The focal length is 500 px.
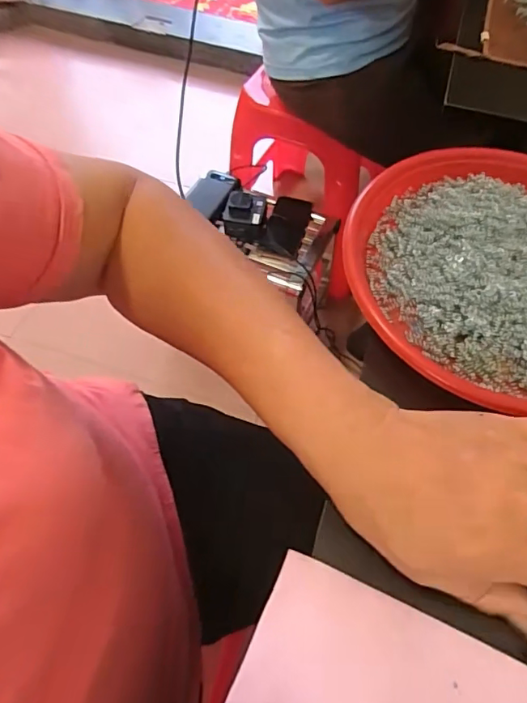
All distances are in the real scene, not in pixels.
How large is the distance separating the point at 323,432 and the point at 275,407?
31mm

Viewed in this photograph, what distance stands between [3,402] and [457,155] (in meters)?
0.37

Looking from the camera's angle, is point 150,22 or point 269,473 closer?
point 269,473

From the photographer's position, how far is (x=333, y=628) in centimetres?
26.3

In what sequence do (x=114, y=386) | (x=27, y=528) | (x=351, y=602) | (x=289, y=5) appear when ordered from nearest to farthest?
(x=27, y=528) → (x=351, y=602) → (x=114, y=386) → (x=289, y=5)

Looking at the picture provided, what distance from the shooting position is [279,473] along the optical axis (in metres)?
0.54

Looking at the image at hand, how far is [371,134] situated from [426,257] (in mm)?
614

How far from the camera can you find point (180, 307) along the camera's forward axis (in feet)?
1.06

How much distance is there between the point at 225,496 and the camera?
538 millimetres

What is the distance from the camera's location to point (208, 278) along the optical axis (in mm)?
315

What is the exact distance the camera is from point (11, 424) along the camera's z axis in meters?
0.24

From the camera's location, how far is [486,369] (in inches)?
12.63

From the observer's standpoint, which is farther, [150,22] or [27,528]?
[150,22]

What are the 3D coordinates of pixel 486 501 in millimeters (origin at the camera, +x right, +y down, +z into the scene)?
(104, 66, 227)

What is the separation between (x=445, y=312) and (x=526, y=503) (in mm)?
144

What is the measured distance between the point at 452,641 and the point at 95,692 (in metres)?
0.18

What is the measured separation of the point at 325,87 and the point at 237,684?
83.6cm

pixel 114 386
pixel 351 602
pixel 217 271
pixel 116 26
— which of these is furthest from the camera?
pixel 116 26

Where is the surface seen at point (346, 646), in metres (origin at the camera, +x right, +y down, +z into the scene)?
(0.044, 0.140, 0.259)

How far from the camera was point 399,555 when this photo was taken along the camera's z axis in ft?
0.82

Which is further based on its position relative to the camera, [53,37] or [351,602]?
[53,37]

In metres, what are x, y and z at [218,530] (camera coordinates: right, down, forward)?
(-0.037, 0.170, 0.532)

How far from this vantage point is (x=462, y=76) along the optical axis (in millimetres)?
548
